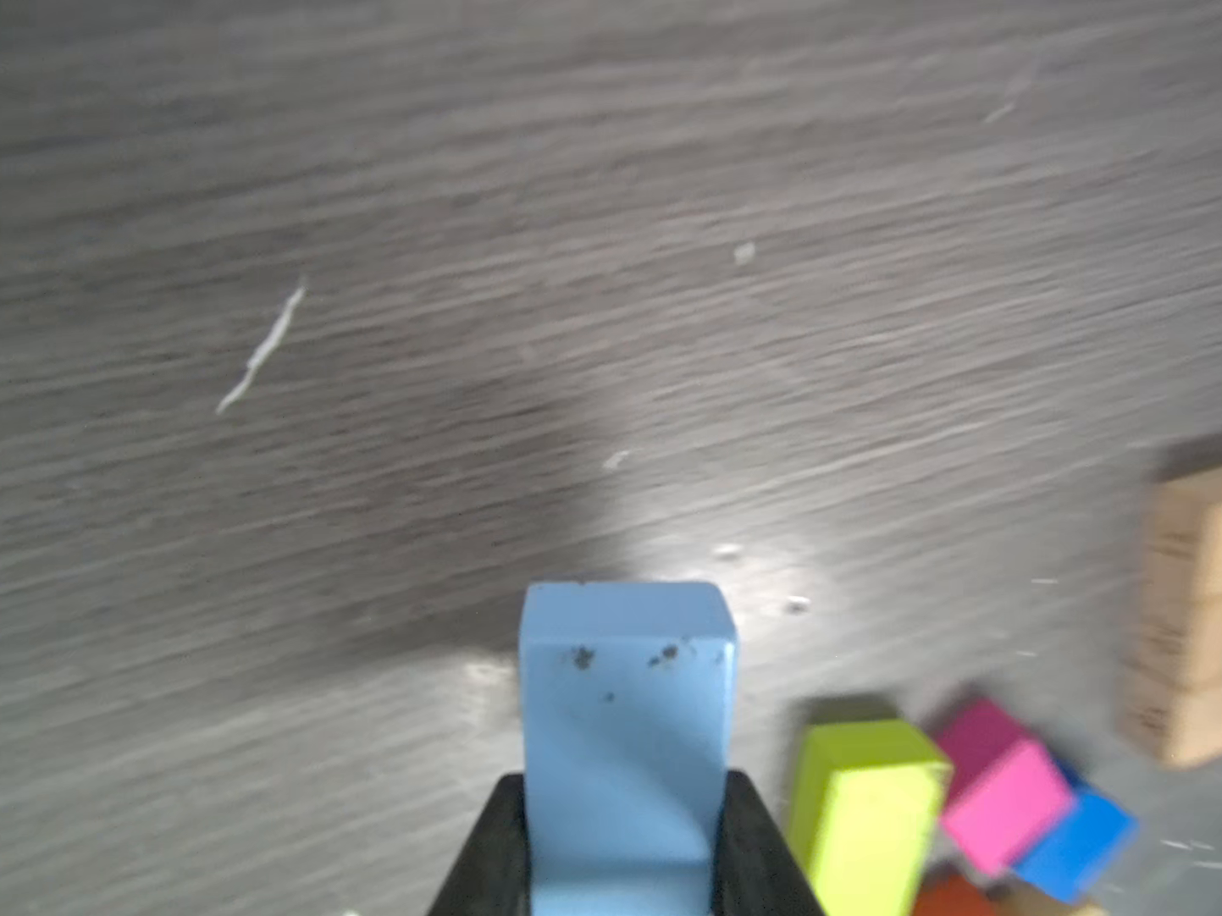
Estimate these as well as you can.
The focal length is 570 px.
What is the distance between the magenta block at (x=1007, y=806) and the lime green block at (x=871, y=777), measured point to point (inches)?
Roughly 1.7 inches
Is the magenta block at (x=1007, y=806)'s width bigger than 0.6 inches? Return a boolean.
True
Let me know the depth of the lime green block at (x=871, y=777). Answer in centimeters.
Roughly 12.8 centimeters
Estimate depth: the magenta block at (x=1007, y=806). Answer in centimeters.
Roughly 14.2 centimeters
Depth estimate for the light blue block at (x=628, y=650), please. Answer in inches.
Roughly 2.9 inches
